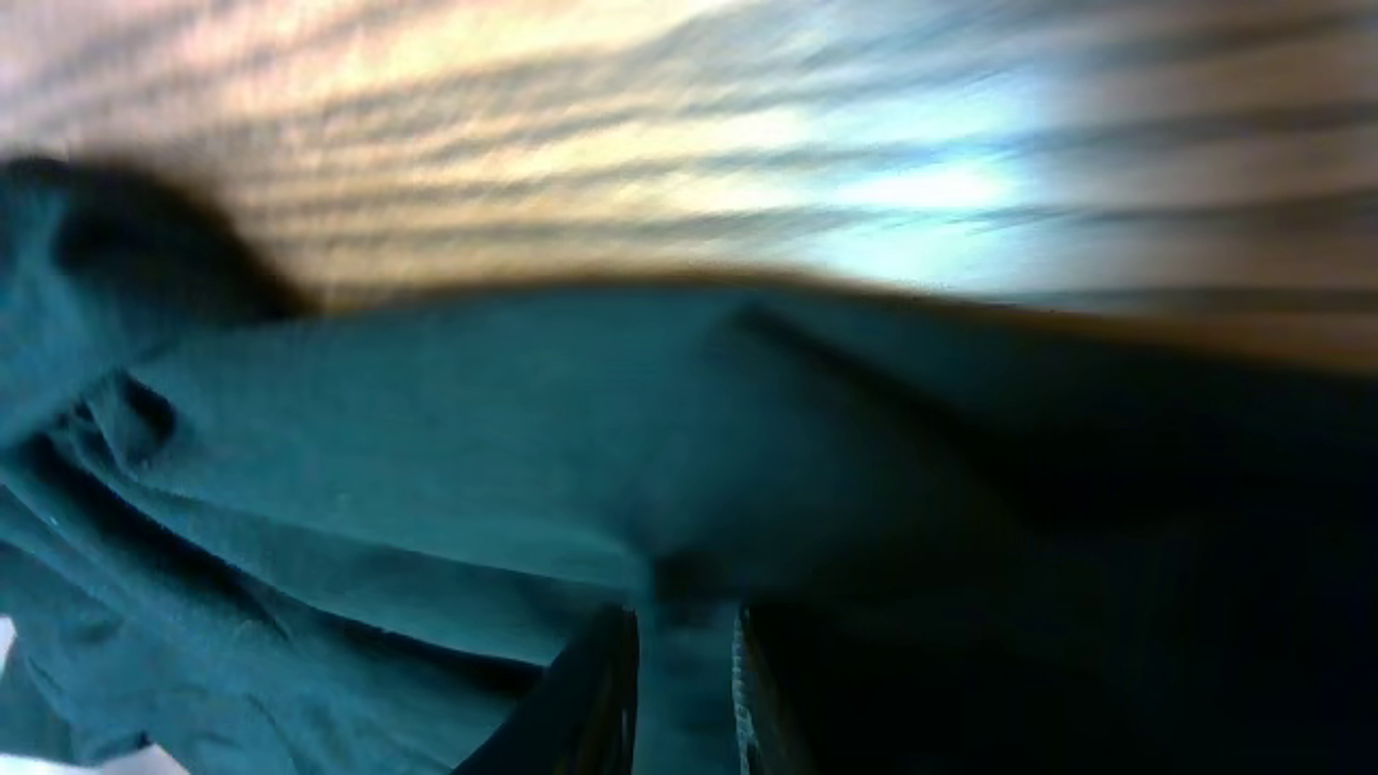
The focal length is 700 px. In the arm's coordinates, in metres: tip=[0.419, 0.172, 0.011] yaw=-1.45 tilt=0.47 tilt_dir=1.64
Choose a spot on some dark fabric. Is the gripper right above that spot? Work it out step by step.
Dark fabric: pixel (431, 431)
Where the gripper would land: (701, 612)
Error right in the image ≈ -0.045 m
Error up in the image ≈ 0.020 m
Image right, in the arm's axes = (cos(yaw), sin(yaw)) = (cos(-1.45), sin(-1.45)) = (0.121, -0.993)
Image up, in the arm's axes = (-sin(yaw), cos(yaw)) = (0.993, 0.121)
Move = error right × image right + error up × image up = -0.045 × (0.121, -0.993) + 0.020 × (0.993, 0.121) = (0.014, 0.047) m
Goal = tip + move = (0.419, 0.172) + (0.014, 0.047) = (0.433, 0.219) m
Distance to move = √(0.014² + 0.047²) = 0.049 m
Lined up (within 0.02 m)? 0.049 ≥ 0.02, so no
